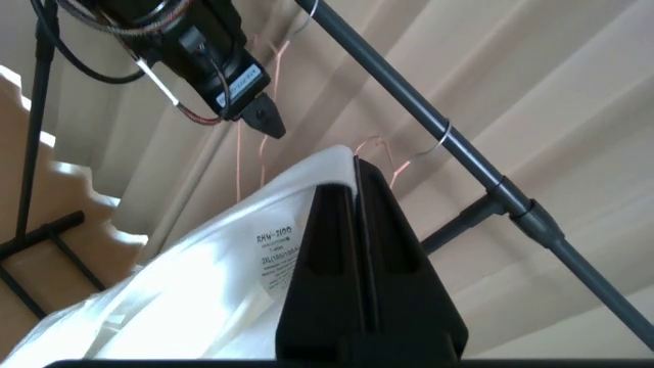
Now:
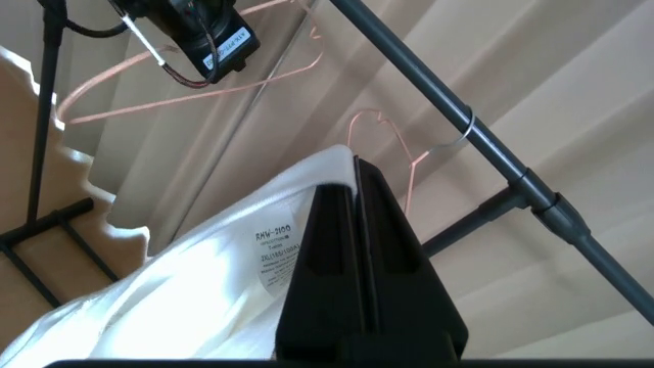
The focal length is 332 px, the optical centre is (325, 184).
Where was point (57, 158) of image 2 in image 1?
[47, 174]
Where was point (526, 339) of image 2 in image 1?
[512, 341]
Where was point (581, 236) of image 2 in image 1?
[556, 240]
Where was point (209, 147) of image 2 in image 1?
[201, 159]
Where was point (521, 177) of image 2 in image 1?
[498, 184]
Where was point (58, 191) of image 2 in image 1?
[48, 206]
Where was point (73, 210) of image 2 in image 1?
[63, 223]
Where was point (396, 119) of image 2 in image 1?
[382, 129]
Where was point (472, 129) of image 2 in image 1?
[448, 137]
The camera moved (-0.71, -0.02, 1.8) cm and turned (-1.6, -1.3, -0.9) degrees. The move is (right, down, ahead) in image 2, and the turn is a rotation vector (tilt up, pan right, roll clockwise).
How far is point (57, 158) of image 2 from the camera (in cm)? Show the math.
In image 1: (47, 174)
Lens distortion: small
Without the rotation = (47, 174) rotated by (1.6, 1.3, 0.9) degrees = (59, 161)
Shift in y = 161 - 158 = 3 px, too small to triangulate
Estimated depth ≈ 115.9 cm
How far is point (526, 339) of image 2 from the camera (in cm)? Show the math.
In image 1: (512, 341)
Lens distortion: small
Without the rotation = (512, 341) rotated by (1.6, 1.3, 0.9) degrees = (517, 335)
Shift in x = 517 - 526 = -9 px, too small to triangulate
Estimated depth ≈ 65.6 cm
